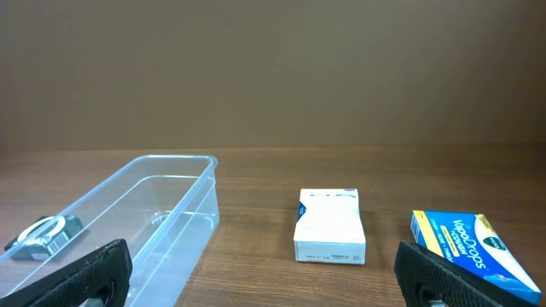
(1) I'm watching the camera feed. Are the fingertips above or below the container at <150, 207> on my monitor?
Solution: below
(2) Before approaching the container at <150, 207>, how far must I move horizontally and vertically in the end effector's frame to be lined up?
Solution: left 187 millimeters; down 183 millimeters
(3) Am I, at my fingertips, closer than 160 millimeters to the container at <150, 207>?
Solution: no
